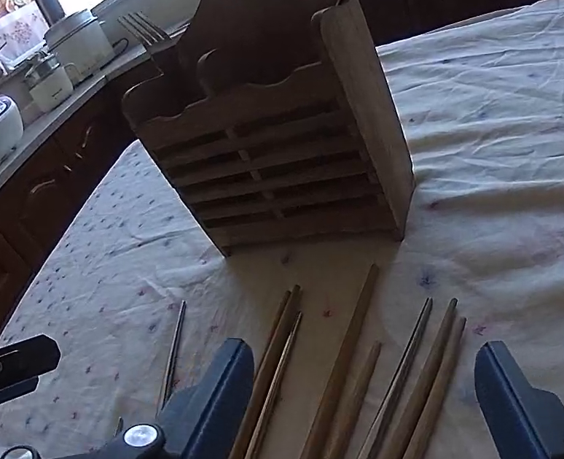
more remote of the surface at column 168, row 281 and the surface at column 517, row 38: the surface at column 517, row 38
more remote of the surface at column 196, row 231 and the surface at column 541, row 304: the surface at column 196, row 231
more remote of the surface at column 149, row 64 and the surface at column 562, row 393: the surface at column 149, row 64
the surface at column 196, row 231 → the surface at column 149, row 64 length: 127.6 centimeters
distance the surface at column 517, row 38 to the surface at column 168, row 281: 41.6 centimeters
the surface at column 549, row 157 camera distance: 25.1 centimeters
